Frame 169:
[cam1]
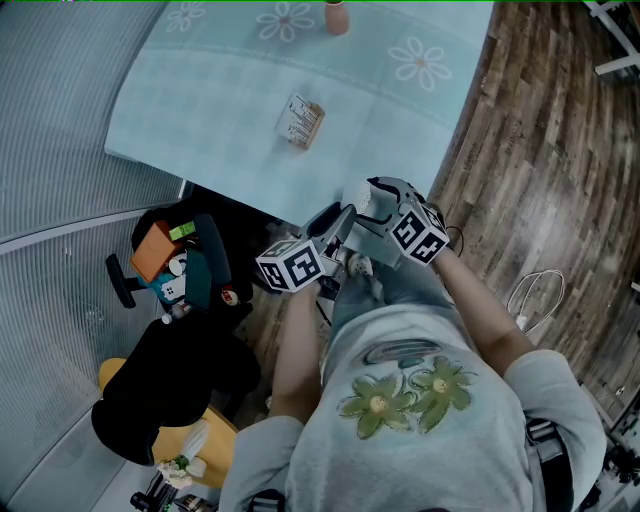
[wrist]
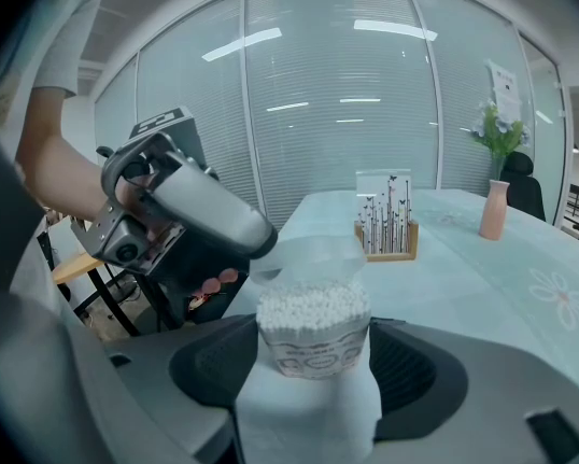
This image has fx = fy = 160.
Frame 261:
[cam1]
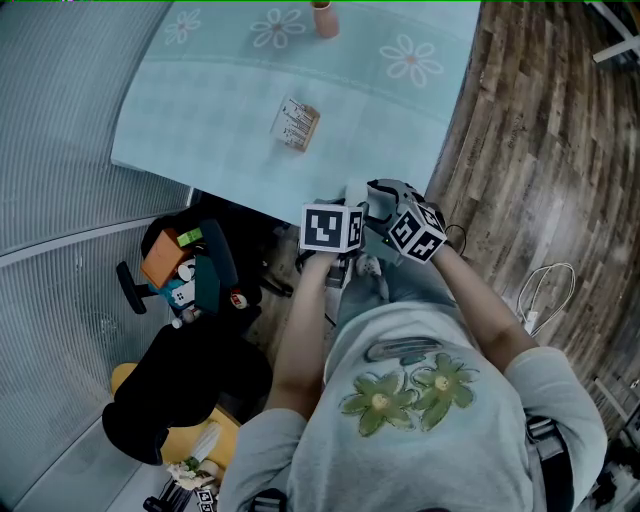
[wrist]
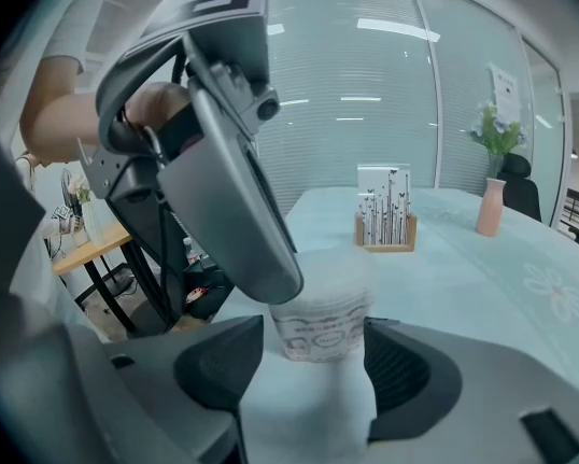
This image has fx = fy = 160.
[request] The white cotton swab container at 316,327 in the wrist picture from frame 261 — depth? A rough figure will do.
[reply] 9 cm.
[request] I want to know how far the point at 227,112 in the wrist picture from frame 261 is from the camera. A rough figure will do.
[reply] 9 cm.
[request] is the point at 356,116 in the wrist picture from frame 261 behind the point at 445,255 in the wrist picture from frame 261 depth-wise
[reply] Yes.
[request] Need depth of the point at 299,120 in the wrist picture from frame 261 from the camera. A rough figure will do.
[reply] 80 cm.
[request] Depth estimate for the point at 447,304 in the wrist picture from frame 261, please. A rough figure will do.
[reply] 12 cm.
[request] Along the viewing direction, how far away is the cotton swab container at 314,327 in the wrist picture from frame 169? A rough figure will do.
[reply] 8 cm.
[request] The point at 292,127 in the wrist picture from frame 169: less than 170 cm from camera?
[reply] Yes.
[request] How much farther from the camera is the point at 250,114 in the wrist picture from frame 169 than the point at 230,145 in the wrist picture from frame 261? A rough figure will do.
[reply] 76 cm.
